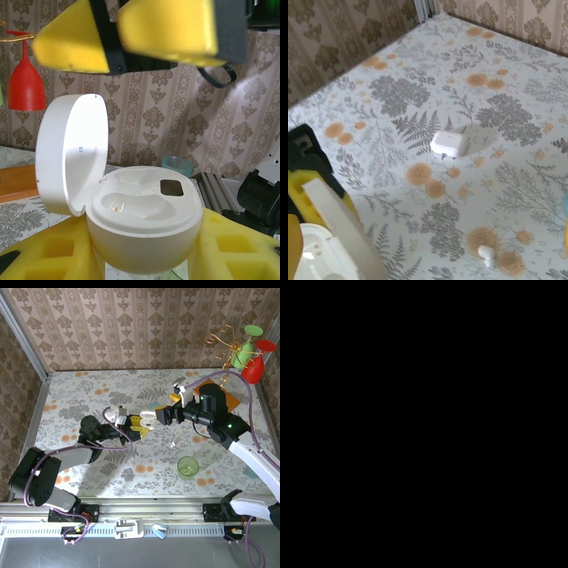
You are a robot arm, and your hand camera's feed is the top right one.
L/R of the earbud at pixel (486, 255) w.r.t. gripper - right
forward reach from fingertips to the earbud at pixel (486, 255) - 19.1cm
